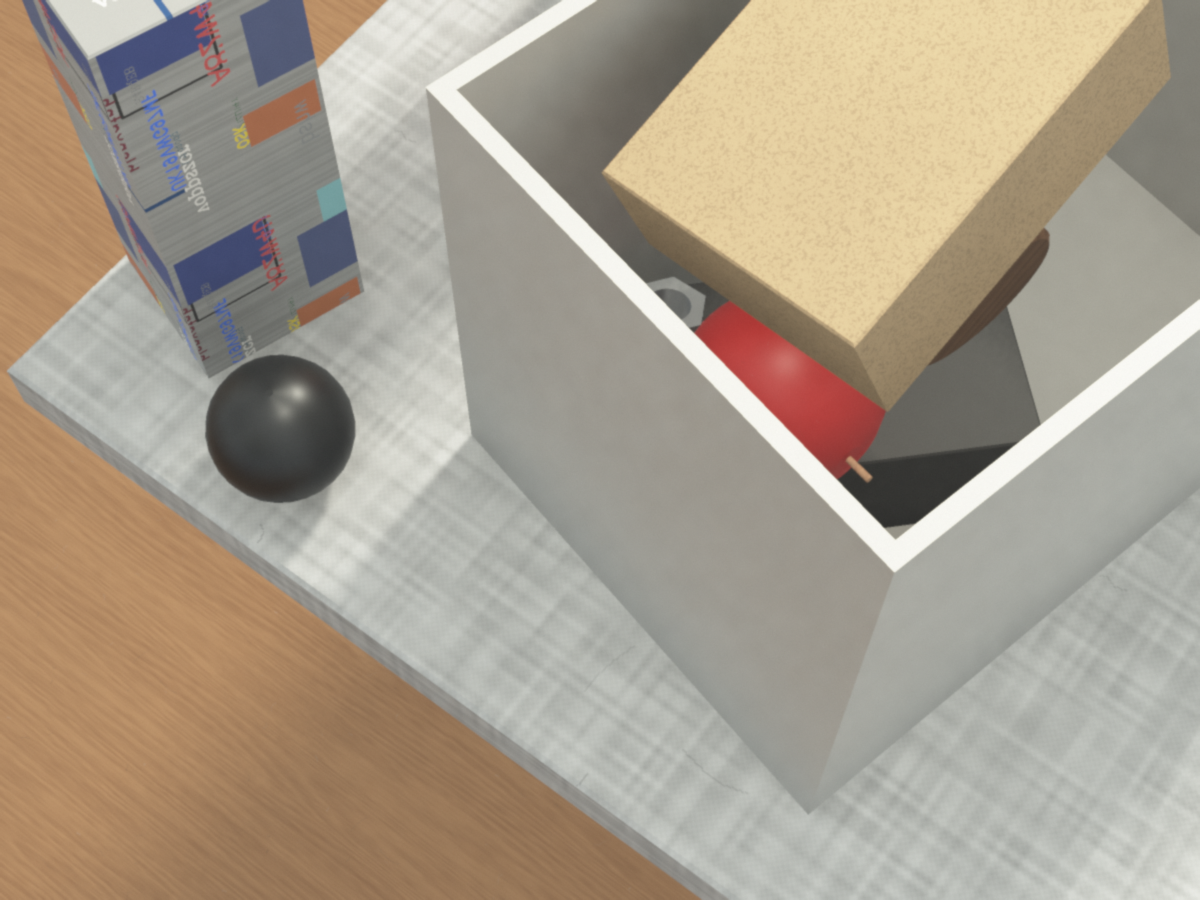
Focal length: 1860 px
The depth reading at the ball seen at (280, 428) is 26.9 in.
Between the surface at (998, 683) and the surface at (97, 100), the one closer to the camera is the surface at (97, 100).
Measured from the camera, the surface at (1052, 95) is 20.4 in away.
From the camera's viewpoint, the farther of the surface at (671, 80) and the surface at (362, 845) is the surface at (362, 845).
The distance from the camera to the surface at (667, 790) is 26.6 in.
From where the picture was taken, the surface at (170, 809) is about 56.9 in away.
